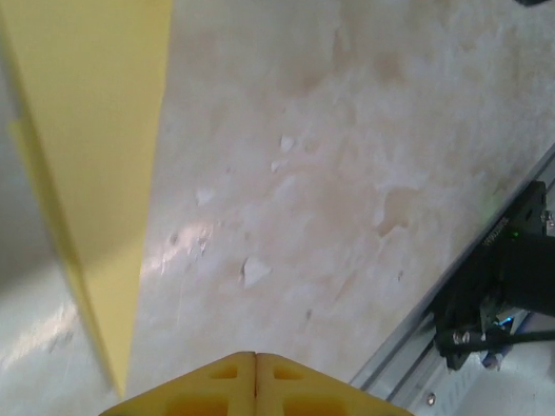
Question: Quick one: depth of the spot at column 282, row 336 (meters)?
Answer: 0.195

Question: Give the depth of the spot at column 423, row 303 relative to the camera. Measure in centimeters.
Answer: 28.7

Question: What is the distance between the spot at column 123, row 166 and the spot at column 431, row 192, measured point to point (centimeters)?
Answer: 20.5

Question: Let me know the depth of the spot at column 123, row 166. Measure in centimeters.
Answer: 13.4

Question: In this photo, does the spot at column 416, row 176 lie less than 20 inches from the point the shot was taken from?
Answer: yes

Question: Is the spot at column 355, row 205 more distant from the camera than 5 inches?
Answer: yes

